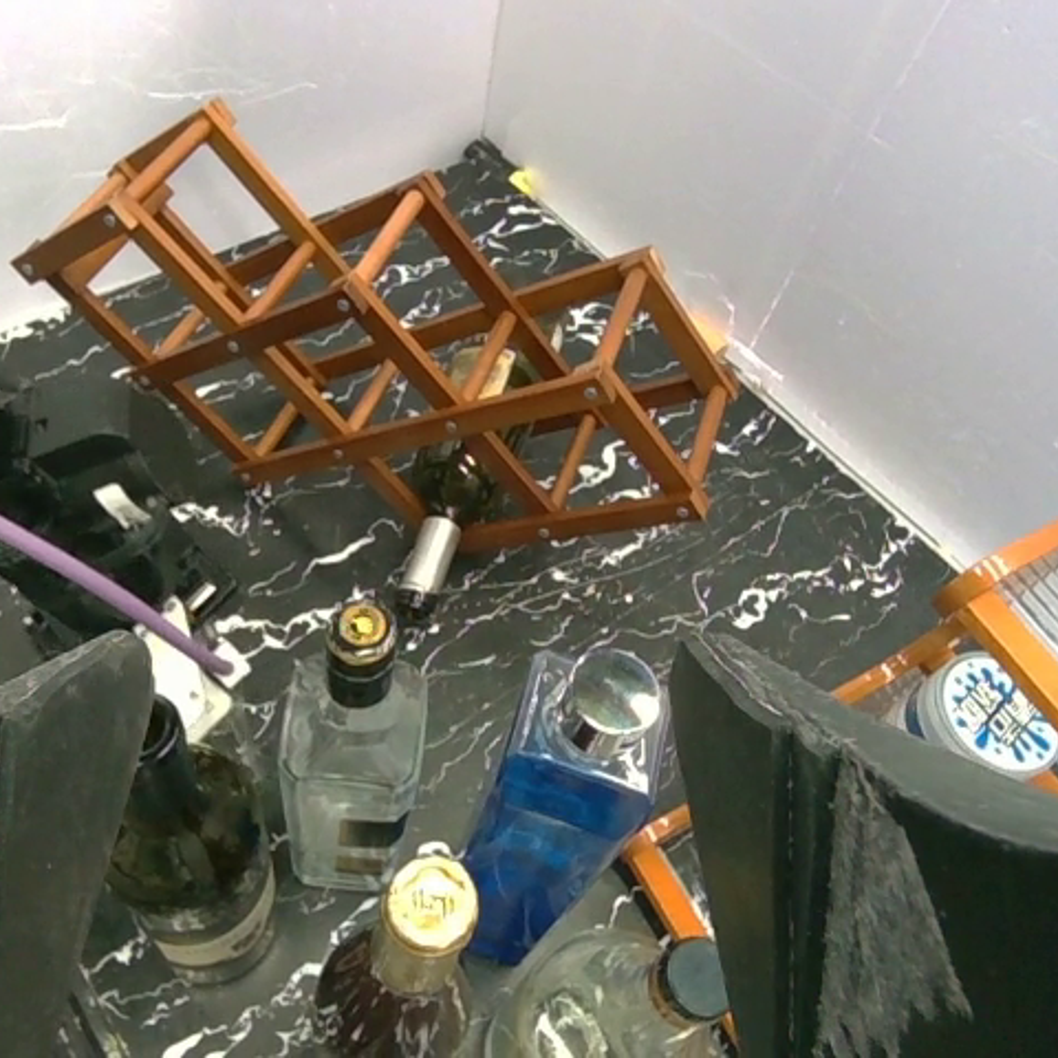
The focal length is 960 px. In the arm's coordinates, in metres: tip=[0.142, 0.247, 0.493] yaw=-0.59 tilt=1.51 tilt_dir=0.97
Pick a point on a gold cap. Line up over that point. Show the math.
Gold cap: pixel (430, 902)
Spot straight below the gripper: (377, 937)
Offset right in the image ≈ 0.015 m
Offset up in the image ≈ 0.006 m
Image right, in the arm's axes = (cos(yaw), sin(yaw)) = (cos(-0.59), sin(-0.59)) = (0.831, -0.556)
Image up, in the arm's axes = (-sin(yaw), cos(yaw)) = (0.556, 0.831)
Move = offset right * image right + offset up * image up = 0.015 * (0.831, -0.556) + 0.006 * (0.556, 0.831) = (0.016, -0.003) m
Goal = tip + move = (0.142, 0.247) + (0.016, -0.003) = (0.158, 0.244) m
Distance to move = sqrt(0.016^2 + (-0.003)^2) = 0.016 m
Lined up before moving (within 0.02 m)? 0.016 < 0.02, so yes
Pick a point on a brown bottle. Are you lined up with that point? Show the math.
Brown bottle: pixel (393, 981)
Spot straight below the gripper: (377, 937)
Offset right in the image ≈ 0.006 m
Offset up in the image ≈ -0.006 m
Image right, in the arm's axes = (cos(yaw), sin(yaw)) = (cos(-0.59), sin(-0.59)) = (0.831, -0.556)
Image up, in the arm's axes = (-sin(yaw), cos(yaw)) = (0.556, 0.831)
Move = offset right * image right + offset up * image up = 0.006 * (0.831, -0.556) + (-0.006) * (0.556, 0.831) = (0.002, -0.008) m
Goal = tip + move = (0.142, 0.247) + (0.002, -0.008) = (0.144, 0.239) m
Distance to move = sqrt(0.002^2 + (-0.008)^2) = 0.008 m
Lined up (within 0.02 m)? 0.008 < 0.02, so yes
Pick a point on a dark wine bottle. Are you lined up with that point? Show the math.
Dark wine bottle: pixel (190, 858)
Spot straight below the gripper: (377, 937)
Offset right in the image ≈ -0.077 m
Offset up in the image ≈ 0.058 m
Image right, in the arm's axes = (cos(yaw), sin(yaw)) = (cos(-0.59), sin(-0.59)) = (0.831, -0.556)
Image up, in the arm's axes = (-sin(yaw), cos(yaw)) = (0.556, 0.831)
Move = offset right * image right + offset up * image up = -0.077 * (0.831, -0.556) + 0.058 * (0.556, 0.831) = (-0.032, 0.091) m
Goal = tip + move = (0.142, 0.247) + (-0.032, 0.091) = (0.110, 0.338) m
Distance to move = sqrt((-0.032)^2 + 0.091^2) = 0.096 m
Lined up (within 0.02 m)? 0.096 >= 0.02, so no
